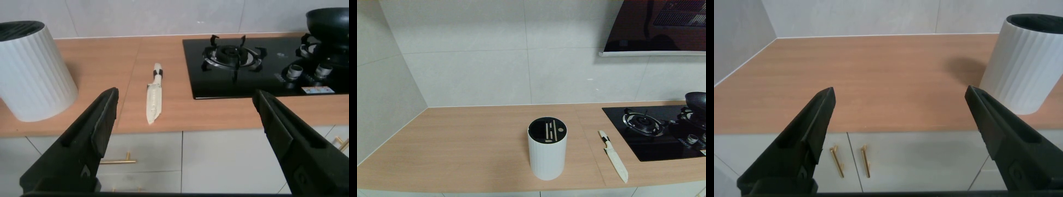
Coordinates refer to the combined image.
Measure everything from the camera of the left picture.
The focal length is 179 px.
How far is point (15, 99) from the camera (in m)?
0.385
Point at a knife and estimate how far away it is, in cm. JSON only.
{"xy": [154, 99], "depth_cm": 48.1}
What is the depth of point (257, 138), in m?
0.486
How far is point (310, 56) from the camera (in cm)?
67.1
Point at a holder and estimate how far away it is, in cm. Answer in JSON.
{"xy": [34, 68], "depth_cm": 37.3}
